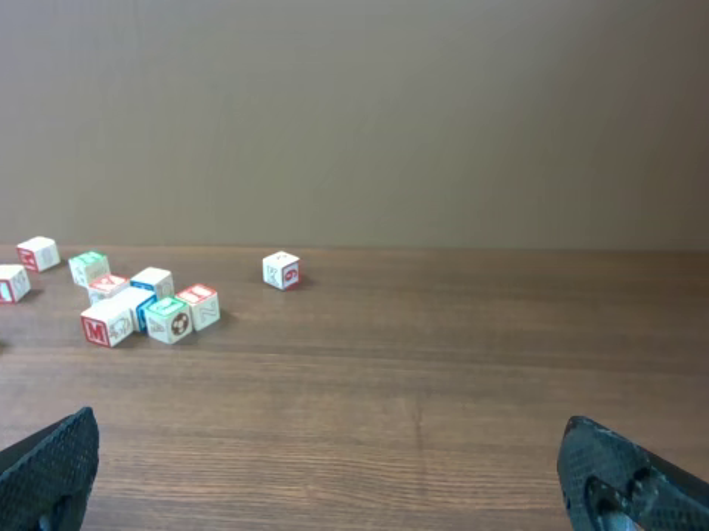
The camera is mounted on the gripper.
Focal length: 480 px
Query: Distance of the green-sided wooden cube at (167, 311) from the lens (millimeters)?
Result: ~431mm.
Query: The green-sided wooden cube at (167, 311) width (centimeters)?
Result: ~3.9cm.
